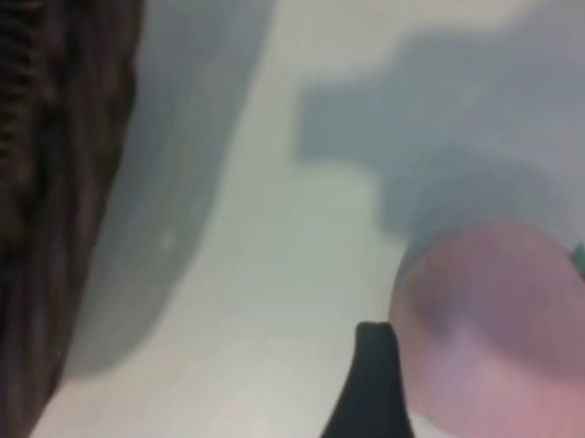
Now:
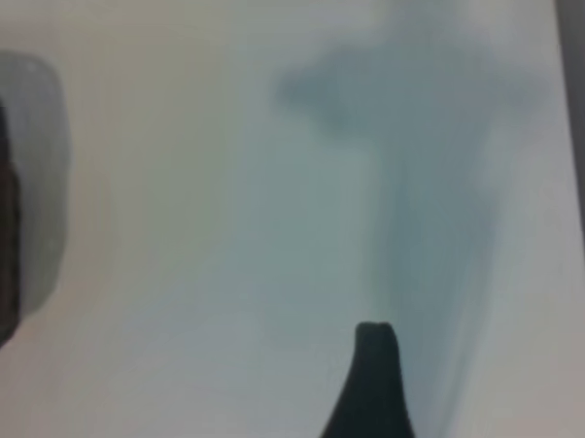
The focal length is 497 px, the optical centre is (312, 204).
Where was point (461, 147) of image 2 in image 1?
out of view
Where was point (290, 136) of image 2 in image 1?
out of view
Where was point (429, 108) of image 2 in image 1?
out of view
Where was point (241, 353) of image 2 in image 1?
out of view
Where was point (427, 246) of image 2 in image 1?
out of view
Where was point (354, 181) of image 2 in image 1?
out of view
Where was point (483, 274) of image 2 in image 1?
out of view
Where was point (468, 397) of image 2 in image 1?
out of view
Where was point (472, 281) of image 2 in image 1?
out of view
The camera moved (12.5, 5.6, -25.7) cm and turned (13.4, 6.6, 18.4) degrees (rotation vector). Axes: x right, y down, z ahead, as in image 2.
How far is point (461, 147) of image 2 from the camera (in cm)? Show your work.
Same point in image 1: out of view, so can't triangulate
Depth ~ 37.9 cm
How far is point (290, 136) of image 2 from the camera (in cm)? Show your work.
Same point in image 1: out of view, so can't triangulate
Depth ~ 38.7 cm
